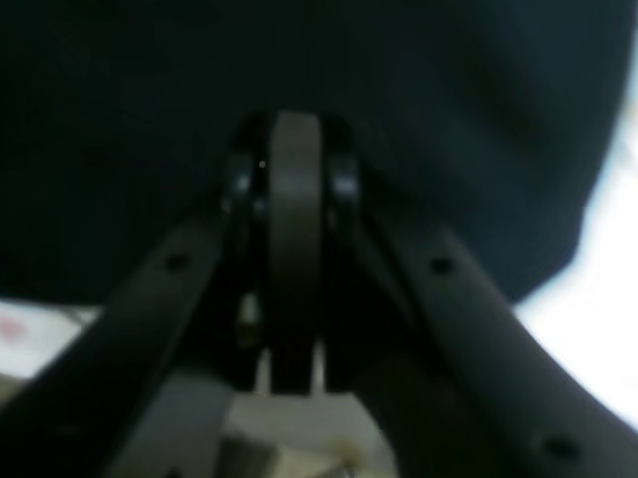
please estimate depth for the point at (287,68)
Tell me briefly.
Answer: The scene depth at the point at (287,68) is 177 millimeters.
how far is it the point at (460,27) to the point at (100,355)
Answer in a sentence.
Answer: The straight-line distance between the point at (460,27) and the point at (100,355) is 133 millimeters.
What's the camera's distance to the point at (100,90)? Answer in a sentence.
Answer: In camera coordinates, the point at (100,90) has a depth of 185 millimeters.
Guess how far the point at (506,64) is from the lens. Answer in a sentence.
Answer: The estimated depth of the point at (506,64) from the camera is 169 millimeters.
